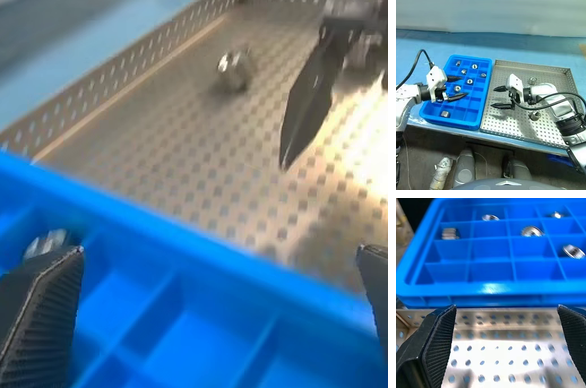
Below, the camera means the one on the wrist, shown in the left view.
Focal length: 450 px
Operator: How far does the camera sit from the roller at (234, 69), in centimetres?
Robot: 40.3 centimetres
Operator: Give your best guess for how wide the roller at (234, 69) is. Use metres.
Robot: 0.035 metres
